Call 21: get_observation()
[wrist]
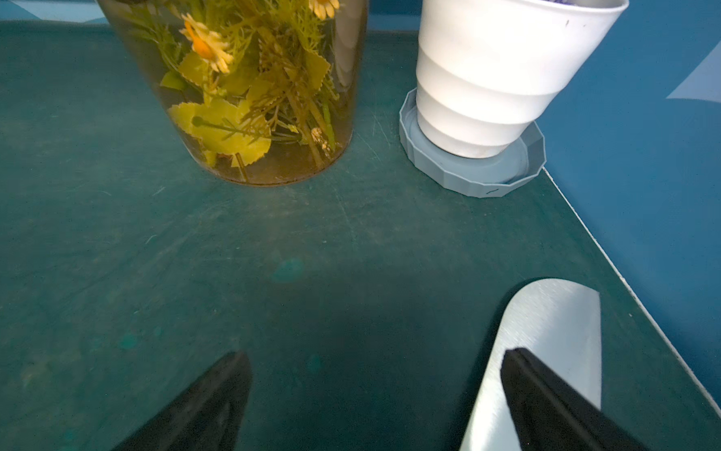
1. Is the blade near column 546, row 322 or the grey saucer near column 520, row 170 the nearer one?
the blade
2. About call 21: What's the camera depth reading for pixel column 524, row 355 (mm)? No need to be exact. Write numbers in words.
eighty-eight millimetres
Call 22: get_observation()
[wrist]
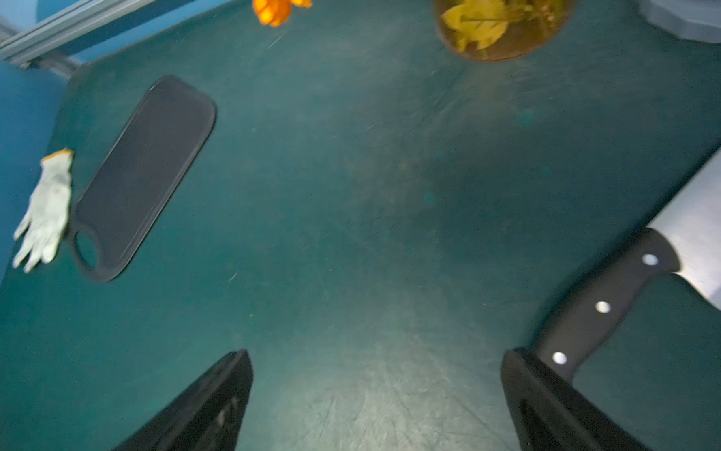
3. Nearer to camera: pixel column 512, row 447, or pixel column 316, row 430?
pixel column 512, row 447
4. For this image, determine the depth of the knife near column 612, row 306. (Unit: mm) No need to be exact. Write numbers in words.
two hundred one millimetres
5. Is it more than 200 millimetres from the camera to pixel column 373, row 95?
yes
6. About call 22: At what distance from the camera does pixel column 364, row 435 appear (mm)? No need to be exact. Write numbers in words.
two hundred forty-seven millimetres
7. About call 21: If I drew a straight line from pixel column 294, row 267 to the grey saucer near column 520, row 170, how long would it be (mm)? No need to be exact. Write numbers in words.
two hundred twenty-two millimetres
